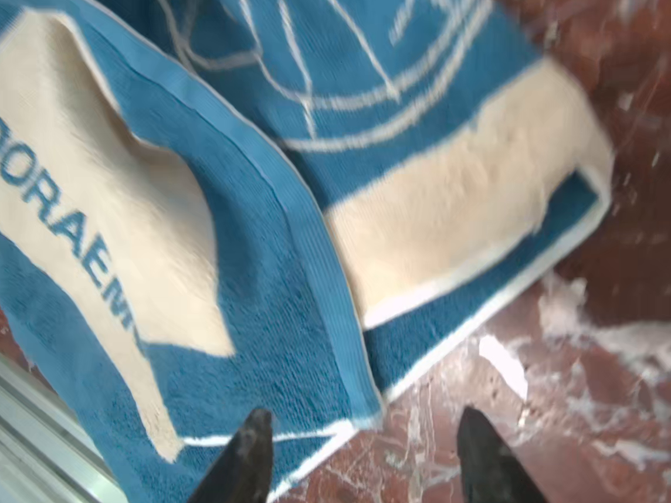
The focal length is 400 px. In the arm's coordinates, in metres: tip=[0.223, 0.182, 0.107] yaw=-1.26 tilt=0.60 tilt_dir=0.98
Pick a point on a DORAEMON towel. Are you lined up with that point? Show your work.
DORAEMON towel: at (298, 162)
Where the gripper would land if lowered vertically: (428, 326)
Gap right in the picture ≈ -0.055 m
Gap up in the picture ≈ 0.065 m
Picture right, in the arm's axes = (cos(yaw), sin(yaw)) = (cos(-1.26), sin(-1.26)) = (0.306, -0.952)
Picture up, in the arm's axes = (-sin(yaw), cos(yaw)) = (0.952, 0.306)
Move = gap right × picture right + gap up × picture up = -0.055 × (0.306, -0.952) + 0.065 × (0.952, 0.306) = (0.045, 0.072) m
Target = tip + move = (0.223, 0.182) + (0.045, 0.072) = (0.268, 0.254) m
Distance to move = √(0.045² + 0.072²) = 0.085 m
Lined up (within 0.02 m)? 0.085 ≥ 0.02, so no
